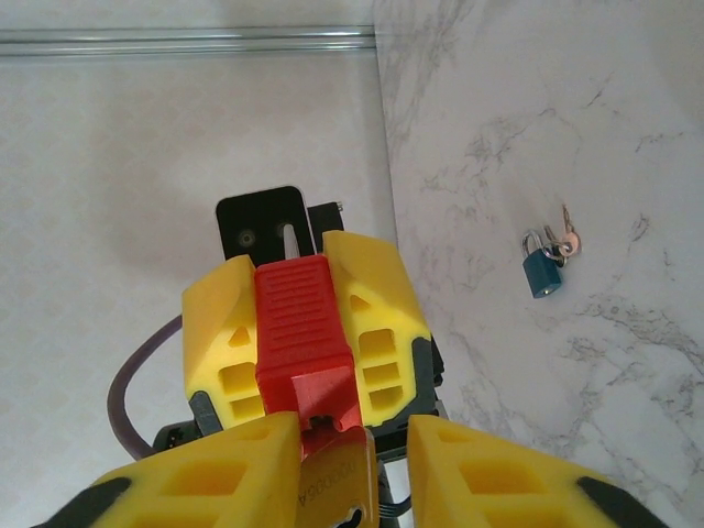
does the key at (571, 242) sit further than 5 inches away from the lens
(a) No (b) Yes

(b) Yes

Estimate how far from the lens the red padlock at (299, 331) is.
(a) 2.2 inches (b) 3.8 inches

(b) 3.8 inches

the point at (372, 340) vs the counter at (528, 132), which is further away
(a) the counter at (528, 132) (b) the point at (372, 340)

(a) the counter at (528, 132)

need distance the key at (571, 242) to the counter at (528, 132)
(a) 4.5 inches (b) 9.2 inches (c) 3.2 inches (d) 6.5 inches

(c) 3.2 inches

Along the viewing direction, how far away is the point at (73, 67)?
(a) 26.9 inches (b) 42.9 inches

(a) 26.9 inches

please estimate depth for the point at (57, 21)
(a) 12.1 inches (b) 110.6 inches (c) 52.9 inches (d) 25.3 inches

(d) 25.3 inches

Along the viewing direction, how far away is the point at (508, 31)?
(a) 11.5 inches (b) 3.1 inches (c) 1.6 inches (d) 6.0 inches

(a) 11.5 inches

